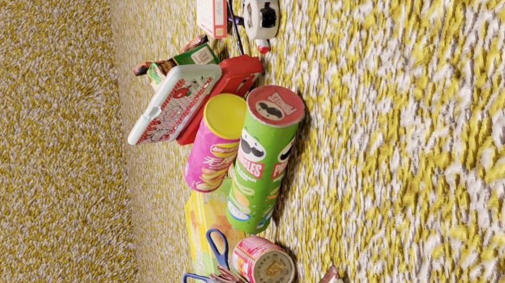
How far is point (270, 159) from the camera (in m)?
0.830
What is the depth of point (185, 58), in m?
1.058
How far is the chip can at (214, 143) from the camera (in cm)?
99.0
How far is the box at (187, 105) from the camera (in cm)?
95.7
